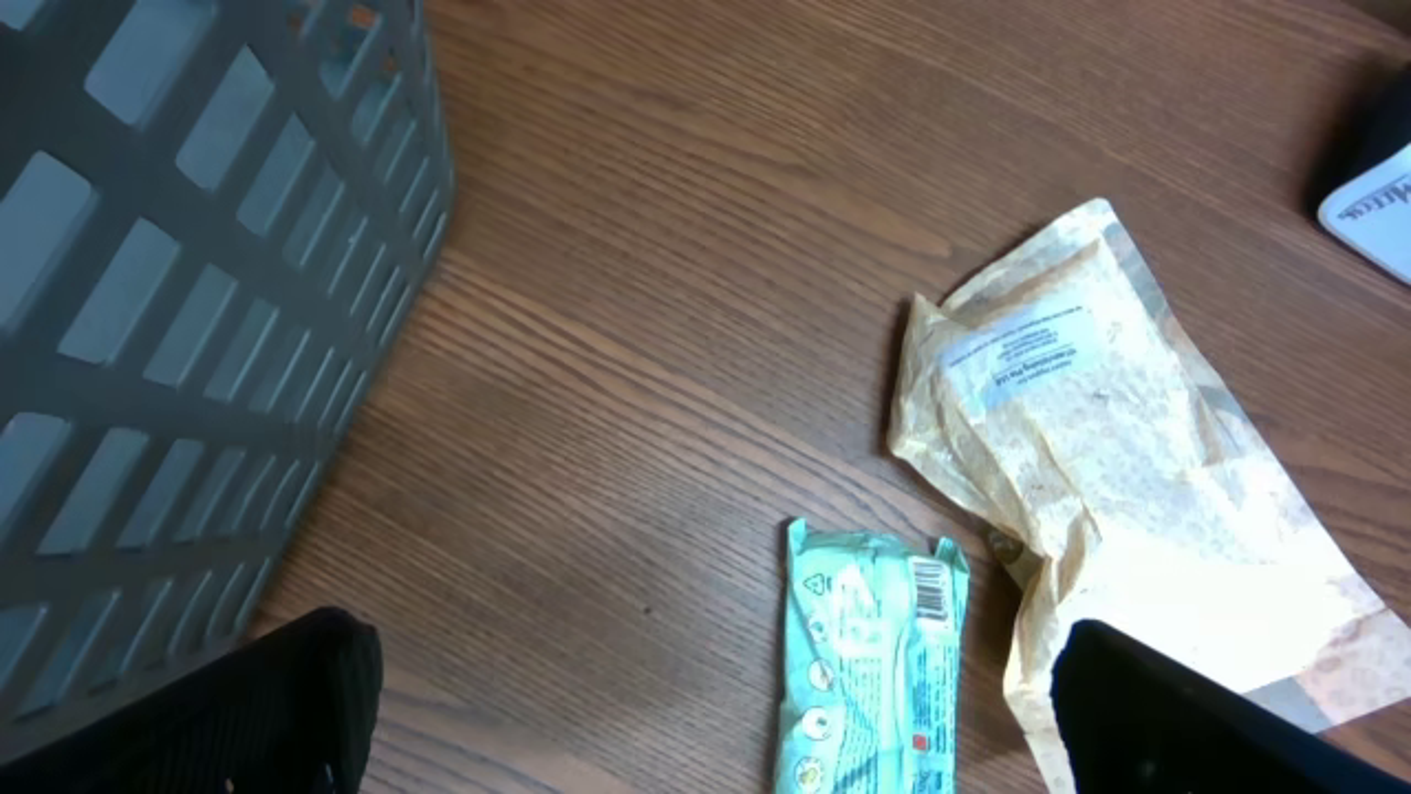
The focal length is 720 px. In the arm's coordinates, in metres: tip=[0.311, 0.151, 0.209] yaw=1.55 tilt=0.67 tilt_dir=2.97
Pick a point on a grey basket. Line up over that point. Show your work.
Grey basket: at (228, 179)
Where the gripper would land: (643, 579)
Gap right in the picture ≈ -0.092 m
Gap up in the picture ≈ 0.084 m
Picture right, in the arm's axes = (cos(yaw), sin(yaw)) = (cos(1.55), sin(1.55)) = (0.021, 1.000)
Picture up, in the arm's axes = (-sin(yaw), cos(yaw)) = (-1.000, 0.021)
Move = gap right · picture right + gap up · picture up = -0.092 · (0.021, 1.000) + 0.084 · (-1.000, 0.021) = (-0.086, -0.090) m
New position = tip + move = (0.311, 0.151) + (-0.086, -0.090) = (0.225, 0.061) m
Distance to move = √((-0.086)² + (-0.090)²) = 0.124 m
Lined up before the move (within 0.02 m)? 0.124 ≥ 0.02, so no
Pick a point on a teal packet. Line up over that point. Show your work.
Teal packet: at (874, 609)
Where the gripper would land: (643, 579)
Gap right in the picture ≈ 0.094 m
Gap up in the picture ≈ -0.010 m
Picture right, in the arm's axes = (cos(yaw), sin(yaw)) = (cos(1.55), sin(1.55)) = (0.021, 1.000)
Picture up, in the arm's axes = (-sin(yaw), cos(yaw)) = (-1.000, 0.021)
Move = gap right · picture right + gap up · picture up = 0.094 · (0.021, 1.000) + (-0.010) · (-1.000, 0.021) = (0.012, 0.094) m
New position = tip + move = (0.311, 0.151) + (0.012, 0.094) = (0.323, 0.245) m
Distance to move = √(0.012² + 0.094²) = 0.095 m
Lined up before the move (within 0.02 m)? 0.095 ≥ 0.02, so no
